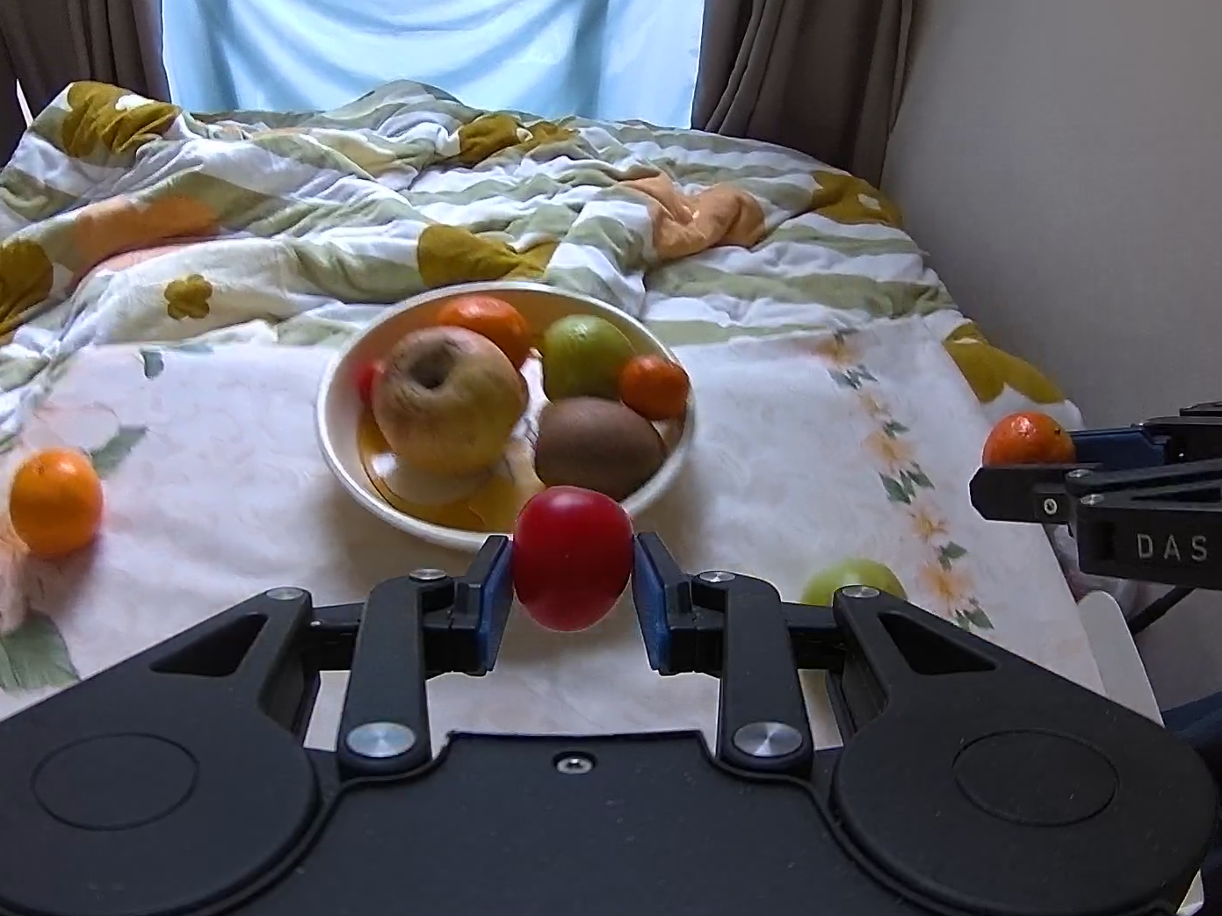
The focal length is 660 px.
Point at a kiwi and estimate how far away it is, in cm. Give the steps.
Location: (596, 445)
Edge pixels: (538, 434), (664, 460)
Size in the image = √((664 - 538)² + (460 - 434)²) = 129 px
Real size ≈ 5.9 cm
Distance from the camera = focal length × real size / size in the image = 660 × 5.9 / 129 = 30.2 cm
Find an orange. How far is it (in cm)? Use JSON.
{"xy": [54, 501], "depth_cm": 24.2}
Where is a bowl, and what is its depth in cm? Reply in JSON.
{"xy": [342, 413], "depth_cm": 32.5}
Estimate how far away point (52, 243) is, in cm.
70.4
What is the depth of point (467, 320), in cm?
35.0
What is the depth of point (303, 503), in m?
0.308
